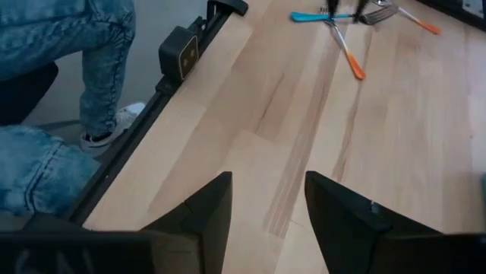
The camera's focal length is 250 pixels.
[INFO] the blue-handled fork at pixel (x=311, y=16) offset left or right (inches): right by 4.0
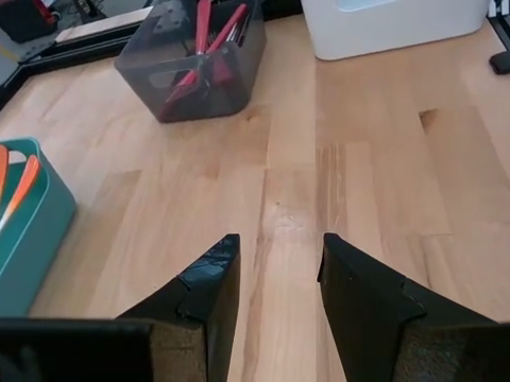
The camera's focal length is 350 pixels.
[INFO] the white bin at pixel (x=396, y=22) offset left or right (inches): right by 5.9
